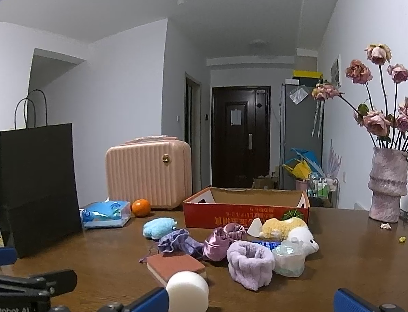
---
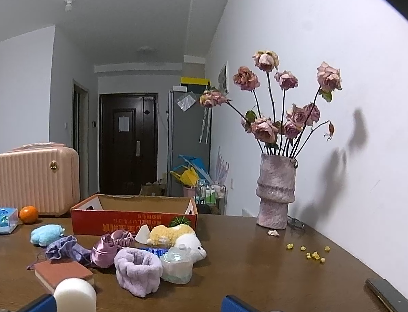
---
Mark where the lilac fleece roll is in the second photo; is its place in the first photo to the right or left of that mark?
Right

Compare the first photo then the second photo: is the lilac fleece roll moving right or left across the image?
Left

